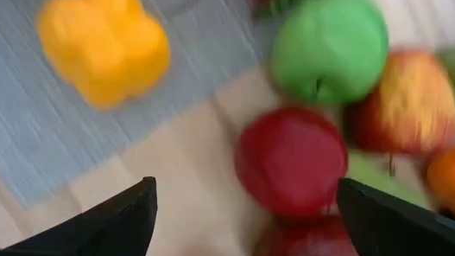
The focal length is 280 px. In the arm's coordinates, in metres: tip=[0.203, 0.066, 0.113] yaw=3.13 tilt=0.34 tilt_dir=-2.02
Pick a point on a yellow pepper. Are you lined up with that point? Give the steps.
Yellow pepper: at (103, 38)
Spot straight below the gripper: (214, 153)
Gap right in the image ≈ -0.069 m
Gap up in the image ≈ 0.071 m
Image right, in the arm's axes = (cos(yaw), sin(yaw)) = (cos(3.13), sin(3.13)) = (-1.000, 0.012)
Image up, in the arm's axes = (-sin(yaw), cos(yaw)) = (-0.012, -1.000)
Move = gap right · image right + gap up · image up = -0.069 · (-1.000, 0.012) + 0.071 · (-0.012, -1.000) = (0.068, -0.072) m
Goal = tip + move = (0.203, 0.066) + (0.068, -0.072) = (0.271, -0.006) m
Length of the move = √(0.068² + (-0.072)²) = 0.099 m
Lined up (within 0.02 m)? 0.099 ≥ 0.02, so no
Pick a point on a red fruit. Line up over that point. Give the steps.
Red fruit: at (291, 154)
Spot straight below the gripper: (214, 153)
Gap right in the image ≈ 0.043 m
Gap up in the image ≈ 0.005 m
Image right, in the arm's axes = (cos(yaw), sin(yaw)) = (cos(3.13), sin(3.13)) = (-1.000, 0.012)
Image up, in the arm's axes = (-sin(yaw), cos(yaw)) = (-0.012, -1.000)
Move = gap right · image right + gap up · image up = 0.043 · (-1.000, 0.012) + 0.005 · (-0.012, -1.000) = (-0.043, -0.004) m
Goal = tip + move = (0.203, 0.066) + (-0.043, -0.004) = (0.160, 0.062) m
Length of the move = √((-0.043)² + (-0.004)²) = 0.043 m
Lined up already (within 0.02 m)? 0.043 ≥ 0.02, so no
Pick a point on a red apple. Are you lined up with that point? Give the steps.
Red apple: at (406, 118)
Spot straight below the gripper: (214, 153)
Gap right in the image ≈ 0.131 m
Gap up in the image ≈ 0.031 m
Image right, in the arm's axes = (cos(yaw), sin(yaw)) = (cos(3.13), sin(3.13)) = (-1.000, 0.012)
Image up, in the arm's axes = (-sin(yaw), cos(yaw)) = (-0.012, -1.000)
Move = gap right · image right + gap up · image up = 0.131 · (-1.000, 0.012) + 0.031 · (-0.012, -1.000) = (-0.131, -0.029) m
Goal = tip + move = (0.203, 0.066) + (-0.131, -0.029) = (0.072, 0.037) m
Length of the move = √((-0.131)² + (-0.029)²) = 0.134 m
Lined up (within 0.02 m)? 0.134 ≥ 0.02, so no
